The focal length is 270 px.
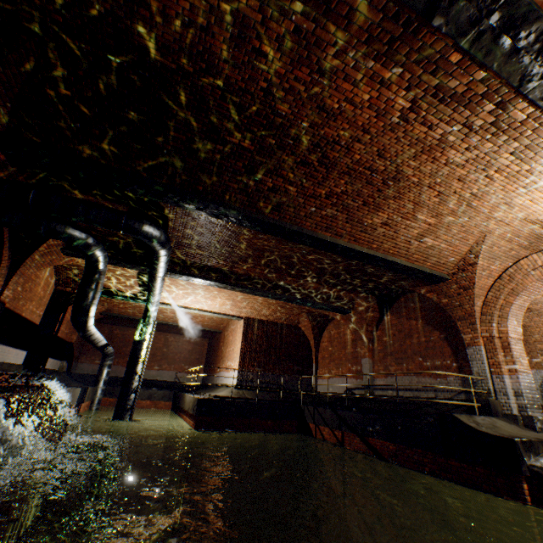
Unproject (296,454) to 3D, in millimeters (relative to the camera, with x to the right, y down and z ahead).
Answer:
(1149, 8397, 12469)

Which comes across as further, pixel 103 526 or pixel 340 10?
pixel 103 526

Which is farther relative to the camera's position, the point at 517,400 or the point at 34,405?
the point at 517,400

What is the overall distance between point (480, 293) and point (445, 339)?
6.97ft

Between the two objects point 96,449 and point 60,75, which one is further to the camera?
point 96,449

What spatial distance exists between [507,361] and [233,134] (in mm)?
9747

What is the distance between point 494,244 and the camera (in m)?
7.70

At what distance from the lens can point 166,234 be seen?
26.4ft

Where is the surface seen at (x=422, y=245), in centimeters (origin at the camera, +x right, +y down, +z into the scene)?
(437, -75, 783)

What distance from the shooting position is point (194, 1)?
10.9ft

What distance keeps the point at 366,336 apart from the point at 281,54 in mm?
11941

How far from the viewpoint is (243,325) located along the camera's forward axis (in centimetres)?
1592

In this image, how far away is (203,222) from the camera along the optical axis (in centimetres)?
767

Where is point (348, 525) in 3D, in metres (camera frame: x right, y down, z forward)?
(2.58, 8.53, 9.11)

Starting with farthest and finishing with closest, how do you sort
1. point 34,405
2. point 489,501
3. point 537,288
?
1. point 537,288
2. point 34,405
3. point 489,501

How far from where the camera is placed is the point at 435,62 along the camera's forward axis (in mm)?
3557

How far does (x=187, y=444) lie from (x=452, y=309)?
1178 cm

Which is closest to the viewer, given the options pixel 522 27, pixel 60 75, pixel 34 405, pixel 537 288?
pixel 522 27

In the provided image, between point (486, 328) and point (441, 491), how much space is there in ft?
15.8

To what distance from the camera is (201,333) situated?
2367cm

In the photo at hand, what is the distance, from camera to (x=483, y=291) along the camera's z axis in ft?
28.8

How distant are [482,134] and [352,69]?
2.55 m

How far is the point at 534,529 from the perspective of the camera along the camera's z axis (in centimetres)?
515
